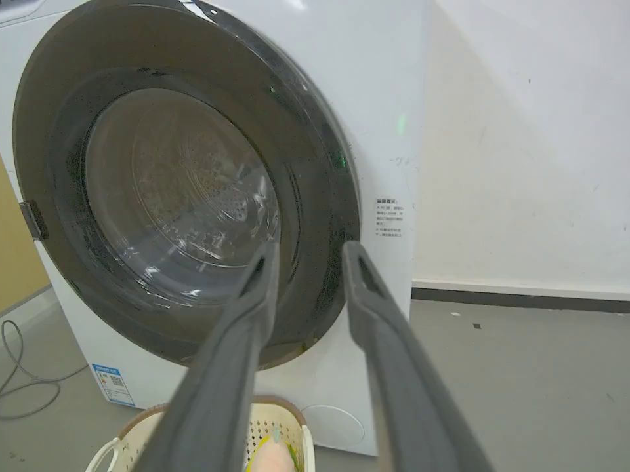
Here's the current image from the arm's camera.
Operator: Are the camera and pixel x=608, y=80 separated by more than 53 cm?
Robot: yes
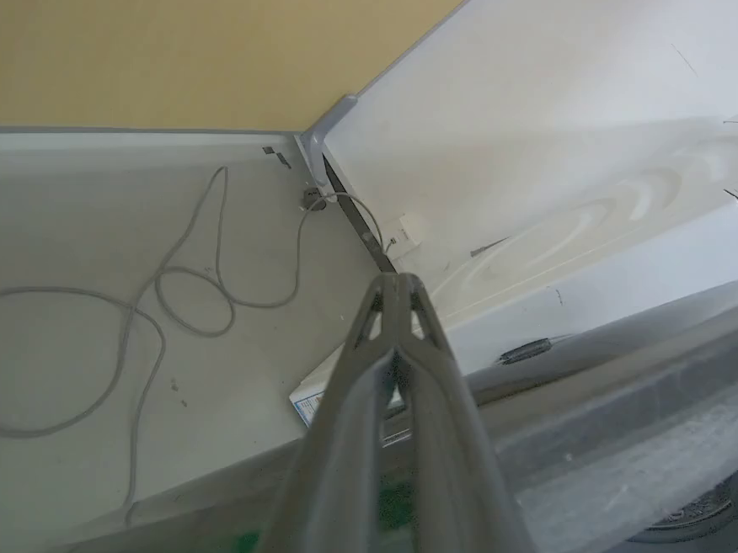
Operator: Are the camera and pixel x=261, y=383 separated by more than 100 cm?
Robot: no
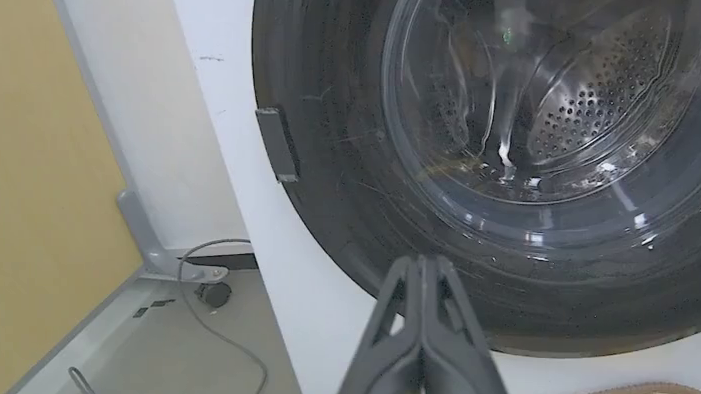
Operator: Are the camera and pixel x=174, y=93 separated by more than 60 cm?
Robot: yes
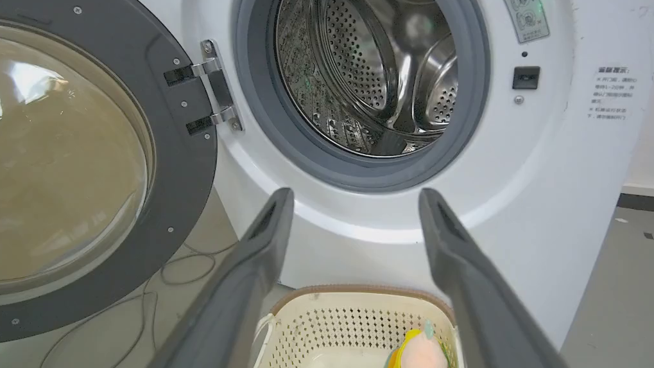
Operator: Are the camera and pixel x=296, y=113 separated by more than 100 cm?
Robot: no
